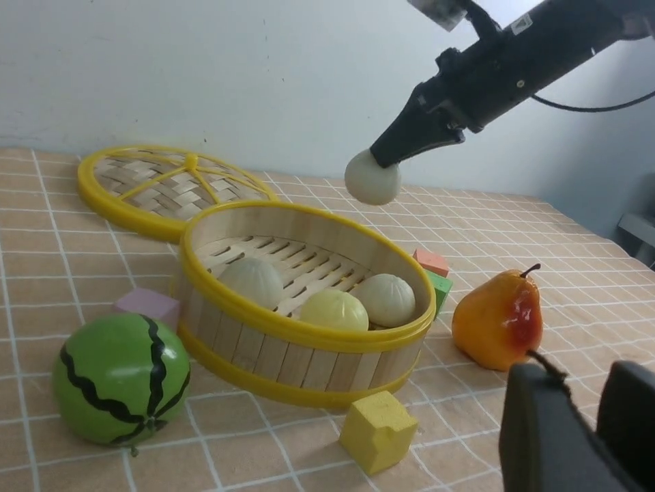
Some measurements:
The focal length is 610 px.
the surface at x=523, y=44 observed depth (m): 0.447
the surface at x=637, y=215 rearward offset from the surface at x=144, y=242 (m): 0.807
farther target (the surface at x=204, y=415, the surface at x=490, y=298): surface at x=490, y=298
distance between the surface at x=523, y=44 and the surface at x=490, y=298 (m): 0.215
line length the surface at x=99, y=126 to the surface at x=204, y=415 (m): 0.426
